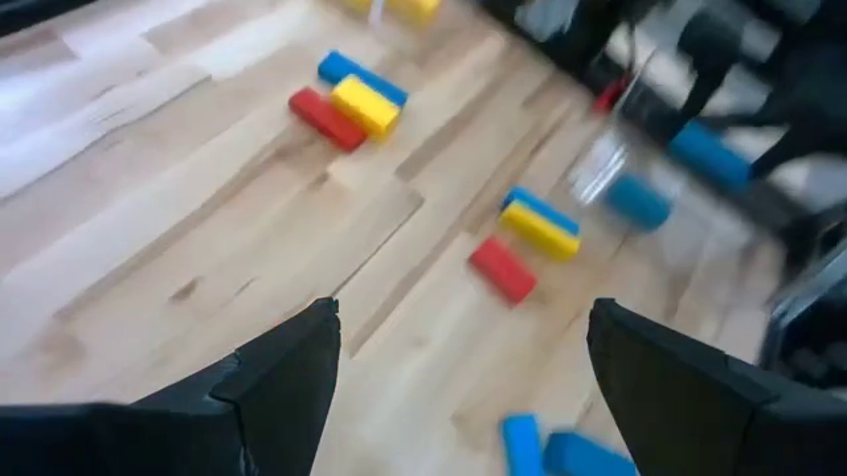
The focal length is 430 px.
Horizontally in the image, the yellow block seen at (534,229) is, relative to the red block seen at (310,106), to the right.
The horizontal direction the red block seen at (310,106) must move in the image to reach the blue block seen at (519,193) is right.
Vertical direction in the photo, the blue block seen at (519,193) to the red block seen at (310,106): up.
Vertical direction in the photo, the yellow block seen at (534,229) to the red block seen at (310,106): up.
